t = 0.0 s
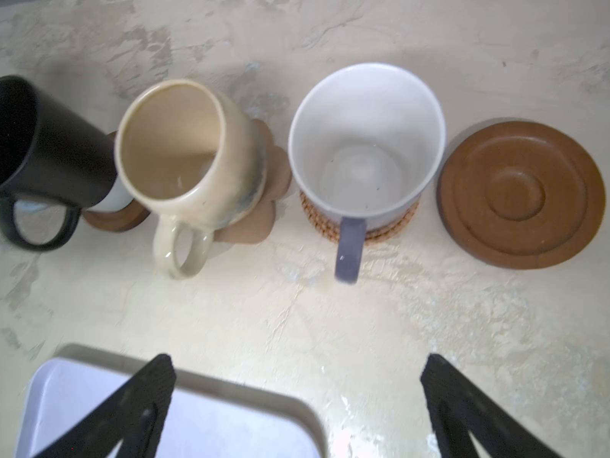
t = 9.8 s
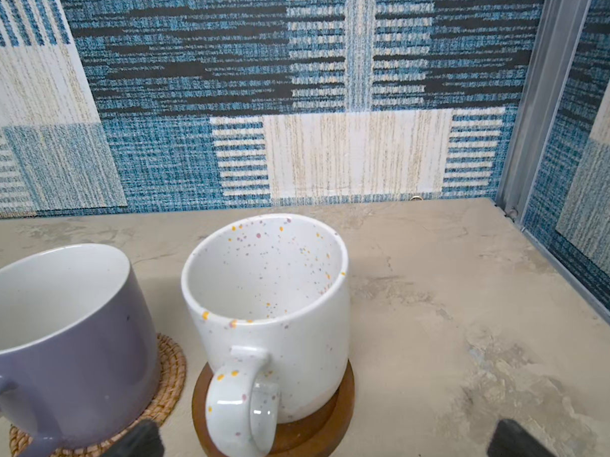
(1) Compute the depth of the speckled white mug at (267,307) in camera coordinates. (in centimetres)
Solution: 25.7
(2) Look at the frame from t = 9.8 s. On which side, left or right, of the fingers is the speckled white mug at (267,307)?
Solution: left
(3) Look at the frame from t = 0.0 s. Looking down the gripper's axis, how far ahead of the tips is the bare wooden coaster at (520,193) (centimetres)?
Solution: 12.7
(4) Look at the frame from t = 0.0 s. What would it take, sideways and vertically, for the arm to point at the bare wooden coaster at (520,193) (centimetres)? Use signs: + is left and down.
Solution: [-17.6, -1.8]
